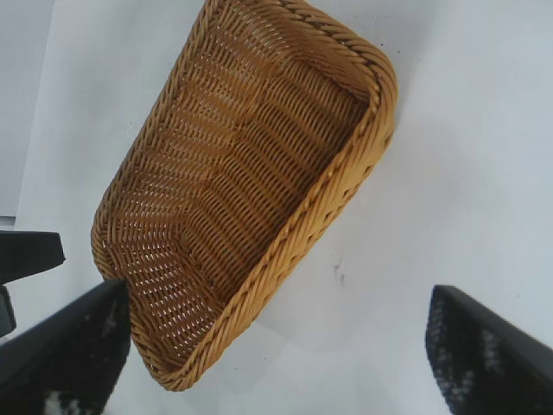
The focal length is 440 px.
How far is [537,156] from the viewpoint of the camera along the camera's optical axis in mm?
264

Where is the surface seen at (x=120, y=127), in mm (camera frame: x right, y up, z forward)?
(-183, 84, 511)

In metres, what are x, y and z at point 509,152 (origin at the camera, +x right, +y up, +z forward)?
(0.143, 0.029, 0.272)

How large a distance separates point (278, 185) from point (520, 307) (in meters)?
0.194

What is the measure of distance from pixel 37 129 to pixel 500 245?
0.611 m

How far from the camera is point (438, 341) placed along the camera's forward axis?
0.113 metres

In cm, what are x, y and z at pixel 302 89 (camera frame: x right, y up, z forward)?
(2.0, 9.1, 36.0)

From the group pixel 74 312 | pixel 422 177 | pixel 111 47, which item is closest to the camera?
pixel 74 312

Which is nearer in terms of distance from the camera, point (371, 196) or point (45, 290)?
point (371, 196)

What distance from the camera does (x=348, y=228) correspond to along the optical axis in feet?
1.074

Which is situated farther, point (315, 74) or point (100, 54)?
point (100, 54)

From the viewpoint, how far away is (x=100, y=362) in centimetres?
10.2

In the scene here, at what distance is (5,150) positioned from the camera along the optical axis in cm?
63.7

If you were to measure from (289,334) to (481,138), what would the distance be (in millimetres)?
202

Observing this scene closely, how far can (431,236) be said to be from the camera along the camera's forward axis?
292 mm

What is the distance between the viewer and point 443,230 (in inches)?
11.34

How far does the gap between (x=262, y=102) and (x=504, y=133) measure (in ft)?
0.639

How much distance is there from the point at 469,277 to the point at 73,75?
0.538 meters

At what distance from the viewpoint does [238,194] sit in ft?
1.287

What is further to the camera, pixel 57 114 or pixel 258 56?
pixel 57 114

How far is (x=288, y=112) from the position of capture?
36.6 cm

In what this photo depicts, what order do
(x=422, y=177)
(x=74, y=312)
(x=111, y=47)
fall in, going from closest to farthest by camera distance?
(x=74, y=312)
(x=422, y=177)
(x=111, y=47)

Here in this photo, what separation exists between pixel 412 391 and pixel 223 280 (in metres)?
0.181
